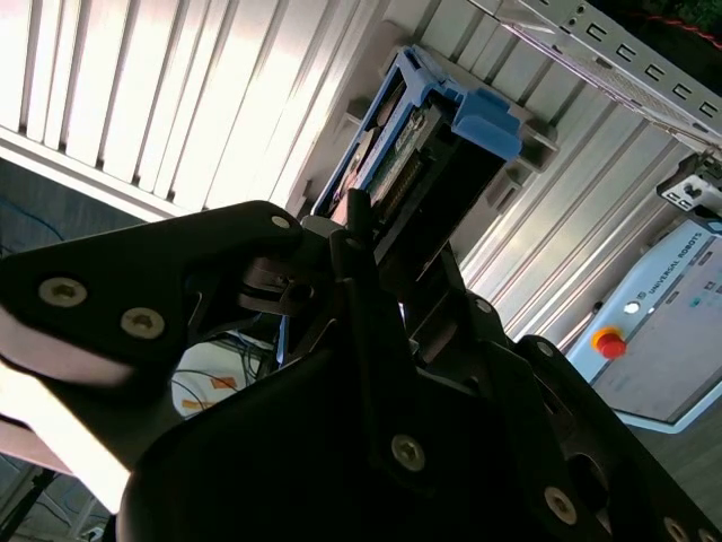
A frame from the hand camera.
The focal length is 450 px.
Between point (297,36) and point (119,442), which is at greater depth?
That would be point (297,36).
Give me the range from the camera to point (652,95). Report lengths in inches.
Around 11 inches.
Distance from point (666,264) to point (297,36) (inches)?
Roughly 17 inches.
